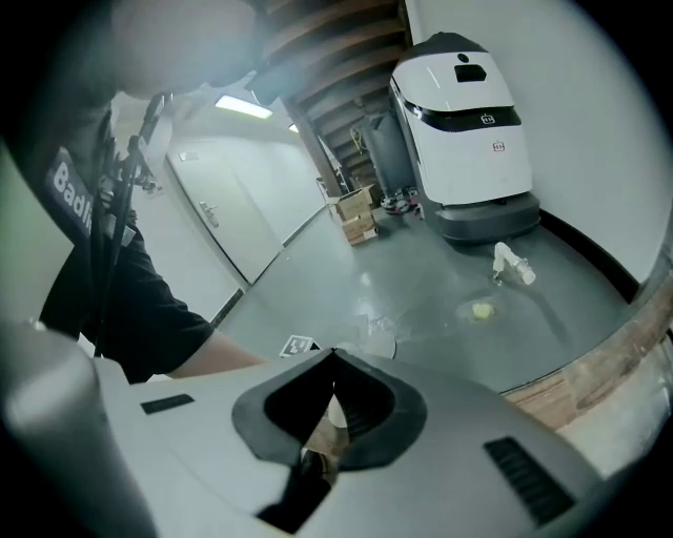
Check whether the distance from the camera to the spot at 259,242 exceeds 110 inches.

no

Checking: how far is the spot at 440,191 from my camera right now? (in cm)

The camera is 70.3 centimeters from the spot at 440,191.

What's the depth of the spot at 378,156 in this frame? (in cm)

Depth: 135.7 centimeters.

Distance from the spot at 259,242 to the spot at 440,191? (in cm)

Close to 214.1 centimeters.

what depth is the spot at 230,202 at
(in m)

1.736 meters or so.

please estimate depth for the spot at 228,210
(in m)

It's 1.695 meters away.

